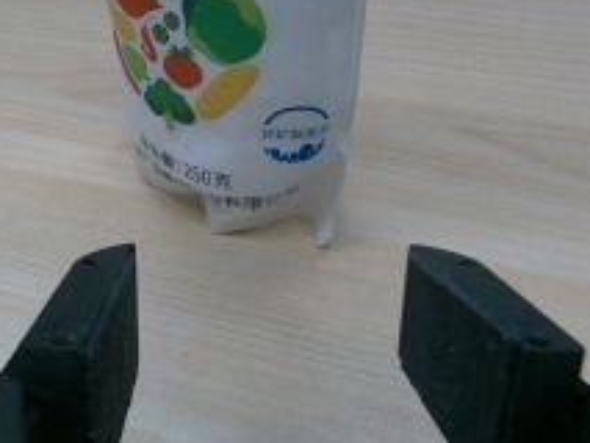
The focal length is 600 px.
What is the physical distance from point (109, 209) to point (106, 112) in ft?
0.203

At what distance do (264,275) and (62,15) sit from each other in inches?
8.50

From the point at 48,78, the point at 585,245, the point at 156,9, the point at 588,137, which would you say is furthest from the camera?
the point at 48,78

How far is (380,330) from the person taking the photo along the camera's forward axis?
6.36 inches

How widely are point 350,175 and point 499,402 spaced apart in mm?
143

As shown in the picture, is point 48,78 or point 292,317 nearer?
point 292,317

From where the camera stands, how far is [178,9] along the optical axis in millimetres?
136

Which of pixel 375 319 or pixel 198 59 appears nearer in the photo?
pixel 198 59

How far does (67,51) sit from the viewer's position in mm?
278

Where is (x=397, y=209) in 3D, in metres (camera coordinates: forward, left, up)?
(0.200, -0.032, 0.004)

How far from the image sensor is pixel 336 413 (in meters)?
0.142

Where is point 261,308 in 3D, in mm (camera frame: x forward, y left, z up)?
(165, 10, -24)

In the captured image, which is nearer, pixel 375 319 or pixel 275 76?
pixel 275 76

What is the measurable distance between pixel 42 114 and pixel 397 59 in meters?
0.156

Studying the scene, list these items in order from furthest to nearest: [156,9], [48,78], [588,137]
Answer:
[48,78] > [588,137] > [156,9]

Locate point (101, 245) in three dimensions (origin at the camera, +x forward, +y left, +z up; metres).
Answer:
(0.180, 0.060, -0.007)

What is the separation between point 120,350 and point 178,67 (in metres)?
0.085

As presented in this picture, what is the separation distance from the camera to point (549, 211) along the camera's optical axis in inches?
7.96

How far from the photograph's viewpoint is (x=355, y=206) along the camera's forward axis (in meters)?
0.200

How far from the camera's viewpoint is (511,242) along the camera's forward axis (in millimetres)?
191

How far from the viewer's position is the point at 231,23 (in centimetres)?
13.5

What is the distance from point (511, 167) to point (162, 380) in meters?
0.142

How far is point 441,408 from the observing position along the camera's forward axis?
0.292 feet
